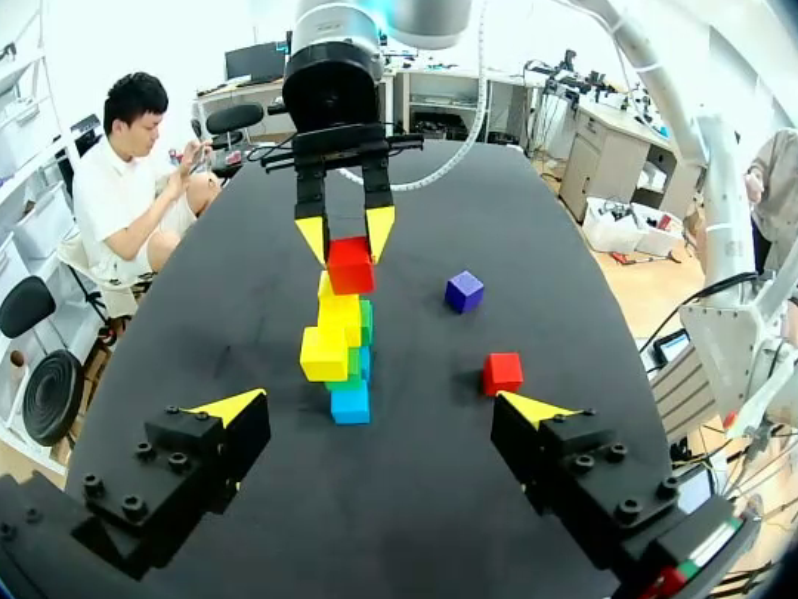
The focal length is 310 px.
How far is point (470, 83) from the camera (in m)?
2.400
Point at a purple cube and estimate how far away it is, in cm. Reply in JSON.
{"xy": [464, 290], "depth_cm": 33.1}
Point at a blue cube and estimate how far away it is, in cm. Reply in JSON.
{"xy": [350, 404], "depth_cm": 24.3}
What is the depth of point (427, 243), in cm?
43.7
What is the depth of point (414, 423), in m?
0.259
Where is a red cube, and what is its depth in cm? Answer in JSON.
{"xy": [504, 367], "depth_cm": 26.3}
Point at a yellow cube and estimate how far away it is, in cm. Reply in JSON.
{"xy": [324, 352], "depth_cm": 21.3}
